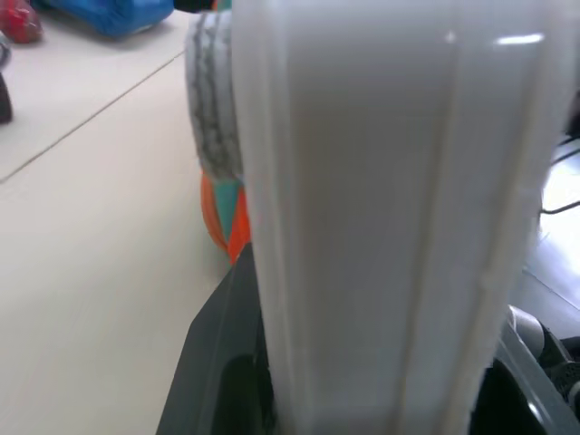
### Estimate the distance between the camera and the surface at (333, 165). A rough figure will do. Spell it out.
Five centimetres

### Report the depth value at the surface at (34, 153). A rough figure will do. Spell it out.
Twenty-nine centimetres

### how far away is the surface at (123, 95) from the camera in this shot
A rough figure will do. Spell it out.
Thirty-nine centimetres

### which is nearer, the surface at (118, 94) or the surface at (277, 159)
The surface at (277, 159)

